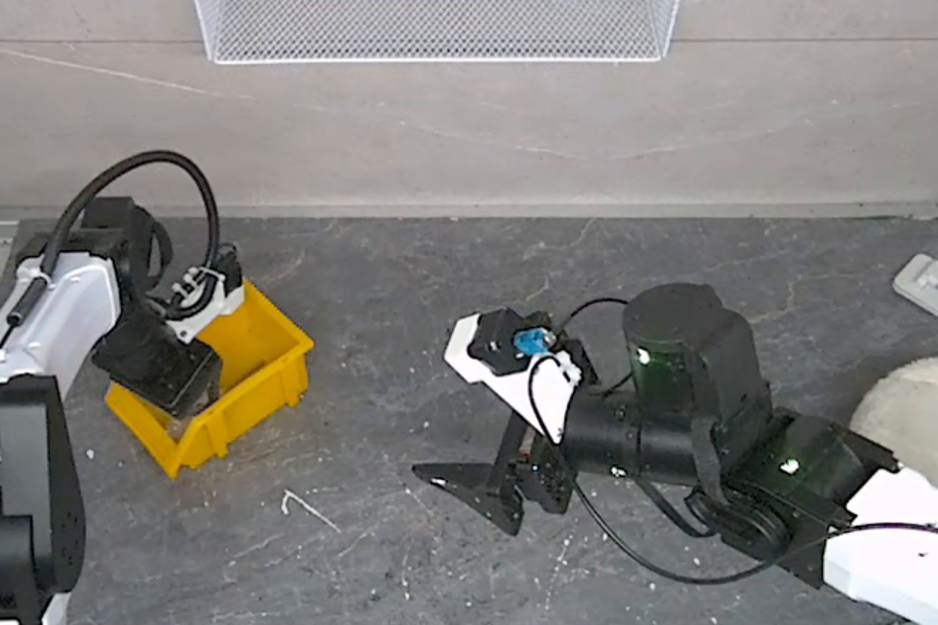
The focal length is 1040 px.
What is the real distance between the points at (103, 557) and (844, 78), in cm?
91.5
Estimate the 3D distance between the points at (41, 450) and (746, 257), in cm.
87.2
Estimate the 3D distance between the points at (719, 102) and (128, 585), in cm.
79.6
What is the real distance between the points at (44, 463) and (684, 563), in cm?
61.4
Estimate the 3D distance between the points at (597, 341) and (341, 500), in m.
0.33
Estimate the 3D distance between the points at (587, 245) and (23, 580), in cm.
79.3
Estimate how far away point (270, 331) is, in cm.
104.0
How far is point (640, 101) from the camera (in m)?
1.16
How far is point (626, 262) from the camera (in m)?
1.20
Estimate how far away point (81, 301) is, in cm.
70.3
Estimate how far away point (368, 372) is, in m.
1.09
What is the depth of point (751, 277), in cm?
117.9
